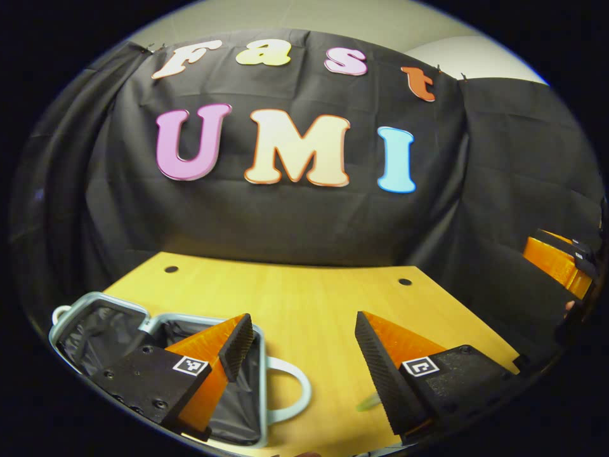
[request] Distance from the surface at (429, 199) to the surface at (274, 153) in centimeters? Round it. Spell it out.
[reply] Sixty-two centimetres.
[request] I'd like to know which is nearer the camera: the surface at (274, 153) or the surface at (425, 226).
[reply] The surface at (274, 153).
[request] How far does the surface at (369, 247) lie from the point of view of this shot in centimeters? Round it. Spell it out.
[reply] Seventy-four centimetres.
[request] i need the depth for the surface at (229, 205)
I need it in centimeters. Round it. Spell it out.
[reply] Sixty-five centimetres.
